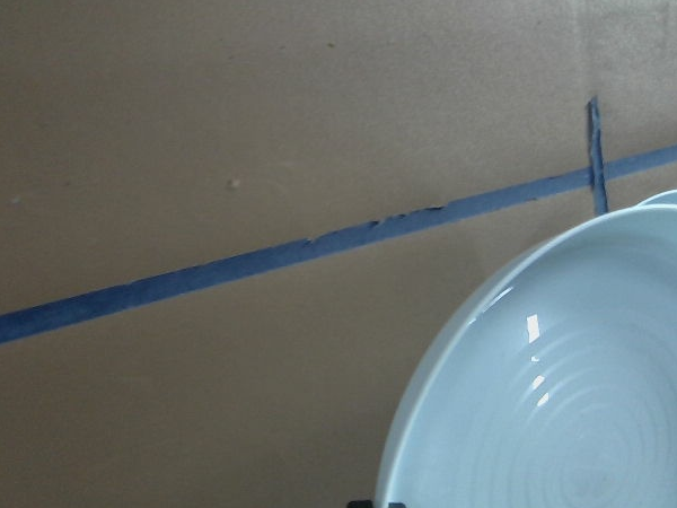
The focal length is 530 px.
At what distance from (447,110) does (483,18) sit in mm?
49

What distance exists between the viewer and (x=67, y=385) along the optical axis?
0.197 m

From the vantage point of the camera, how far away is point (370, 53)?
23.3cm

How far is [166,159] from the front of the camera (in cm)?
20.6

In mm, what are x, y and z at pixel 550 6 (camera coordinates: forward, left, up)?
(270, -107, 126)

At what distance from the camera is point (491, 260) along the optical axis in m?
0.264

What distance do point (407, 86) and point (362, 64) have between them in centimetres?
2.4

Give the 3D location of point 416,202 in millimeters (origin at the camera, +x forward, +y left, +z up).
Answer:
(246, -36, 24)

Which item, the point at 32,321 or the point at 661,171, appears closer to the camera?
the point at 32,321

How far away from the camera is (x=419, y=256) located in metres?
0.248

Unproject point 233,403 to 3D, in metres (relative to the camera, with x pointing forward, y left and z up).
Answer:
(0.220, 0.044, -0.062)

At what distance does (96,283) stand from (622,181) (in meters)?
0.272

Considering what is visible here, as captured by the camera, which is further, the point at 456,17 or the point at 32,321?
the point at 456,17

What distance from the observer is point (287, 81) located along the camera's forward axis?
220mm

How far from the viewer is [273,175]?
220 mm

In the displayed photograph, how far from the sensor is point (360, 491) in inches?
9.63

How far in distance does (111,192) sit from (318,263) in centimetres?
8.7

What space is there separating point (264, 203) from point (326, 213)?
2.8 cm

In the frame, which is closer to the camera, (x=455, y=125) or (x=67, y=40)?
(x=67, y=40)

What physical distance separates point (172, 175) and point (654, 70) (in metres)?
0.272

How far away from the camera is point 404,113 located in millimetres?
241
